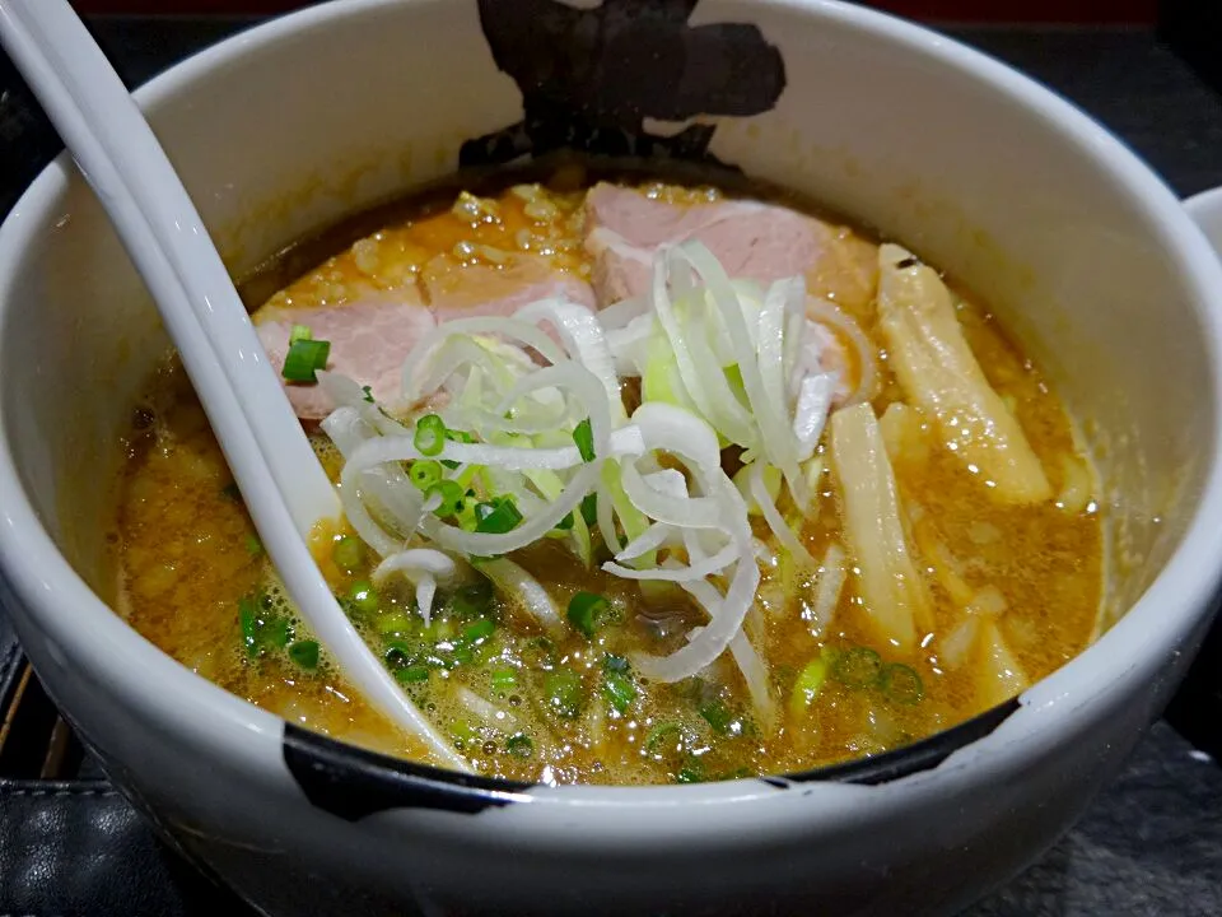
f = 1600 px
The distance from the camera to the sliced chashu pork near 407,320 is 27 centimeters.
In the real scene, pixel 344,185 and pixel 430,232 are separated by 2 centimeters, point to point.
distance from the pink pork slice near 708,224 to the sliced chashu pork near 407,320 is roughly 6 centimeters
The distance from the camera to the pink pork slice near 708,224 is 28 centimeters.
